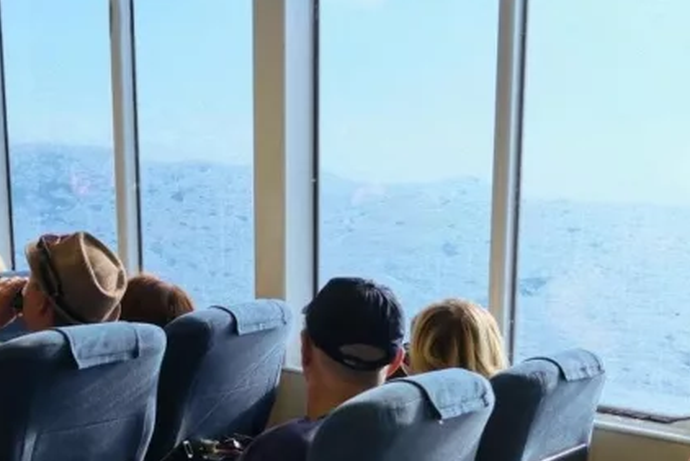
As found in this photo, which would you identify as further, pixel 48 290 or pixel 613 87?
pixel 613 87

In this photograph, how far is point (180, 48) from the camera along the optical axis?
14.2 ft

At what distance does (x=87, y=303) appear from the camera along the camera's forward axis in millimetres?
2580

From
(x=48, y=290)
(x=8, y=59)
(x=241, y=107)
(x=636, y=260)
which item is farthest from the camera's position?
(x=8, y=59)

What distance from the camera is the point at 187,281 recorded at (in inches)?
172

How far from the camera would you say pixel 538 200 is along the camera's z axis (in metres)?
3.51

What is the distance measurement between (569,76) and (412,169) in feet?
1.99

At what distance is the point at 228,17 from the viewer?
4116 mm

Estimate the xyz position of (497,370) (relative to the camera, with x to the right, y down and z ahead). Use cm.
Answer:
(35, 33, 260)

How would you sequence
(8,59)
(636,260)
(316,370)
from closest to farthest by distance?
1. (316,370)
2. (636,260)
3. (8,59)

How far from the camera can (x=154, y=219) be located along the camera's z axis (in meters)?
4.48

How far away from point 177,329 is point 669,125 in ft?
5.02

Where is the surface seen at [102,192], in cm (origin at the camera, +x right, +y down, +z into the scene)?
(-103, -16, 461)

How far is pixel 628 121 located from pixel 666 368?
0.72 m

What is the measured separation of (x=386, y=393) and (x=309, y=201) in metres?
2.28

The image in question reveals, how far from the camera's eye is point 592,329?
3428 mm

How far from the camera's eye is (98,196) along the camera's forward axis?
15.2 feet

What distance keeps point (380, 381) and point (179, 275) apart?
2338 millimetres

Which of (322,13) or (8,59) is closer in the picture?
(322,13)

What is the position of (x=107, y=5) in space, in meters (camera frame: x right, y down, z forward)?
(-0.97, -0.91, 4.47)

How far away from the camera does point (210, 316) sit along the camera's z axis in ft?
8.71

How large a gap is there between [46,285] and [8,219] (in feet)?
8.58

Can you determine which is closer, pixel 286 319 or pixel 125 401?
pixel 125 401
